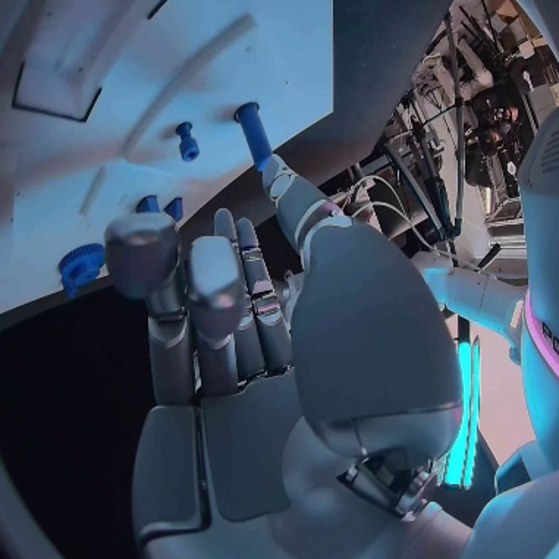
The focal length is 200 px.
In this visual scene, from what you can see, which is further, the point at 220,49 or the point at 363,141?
the point at 363,141

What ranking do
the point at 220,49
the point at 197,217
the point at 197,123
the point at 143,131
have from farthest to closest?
the point at 197,217, the point at 197,123, the point at 143,131, the point at 220,49

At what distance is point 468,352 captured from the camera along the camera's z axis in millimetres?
441

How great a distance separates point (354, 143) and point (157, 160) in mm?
398

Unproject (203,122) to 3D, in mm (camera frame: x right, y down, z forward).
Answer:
(-59, -91, 122)

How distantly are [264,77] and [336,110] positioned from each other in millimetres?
148

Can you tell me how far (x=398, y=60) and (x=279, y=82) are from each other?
0.16m

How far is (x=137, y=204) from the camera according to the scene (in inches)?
6.27

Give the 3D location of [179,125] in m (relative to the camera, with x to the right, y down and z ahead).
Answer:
(-0.071, -0.083, 0.111)

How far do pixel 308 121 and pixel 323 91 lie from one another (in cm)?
4.6

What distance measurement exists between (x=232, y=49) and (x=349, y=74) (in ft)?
0.46

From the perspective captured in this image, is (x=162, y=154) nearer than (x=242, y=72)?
No

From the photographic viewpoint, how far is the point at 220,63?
85 mm

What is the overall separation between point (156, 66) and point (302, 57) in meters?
0.10

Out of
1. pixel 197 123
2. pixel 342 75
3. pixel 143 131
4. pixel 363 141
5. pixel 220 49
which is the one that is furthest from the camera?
pixel 363 141

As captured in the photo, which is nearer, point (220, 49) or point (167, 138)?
point (220, 49)

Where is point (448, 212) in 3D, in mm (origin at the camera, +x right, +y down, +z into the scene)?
(565, -173, 491)

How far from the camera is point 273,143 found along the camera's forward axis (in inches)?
8.51

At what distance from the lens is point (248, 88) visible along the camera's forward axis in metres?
0.12

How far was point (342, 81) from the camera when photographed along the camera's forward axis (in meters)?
0.16

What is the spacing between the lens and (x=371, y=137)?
1.276 feet

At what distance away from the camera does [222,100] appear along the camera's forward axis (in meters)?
0.11

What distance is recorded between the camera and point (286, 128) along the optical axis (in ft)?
0.66
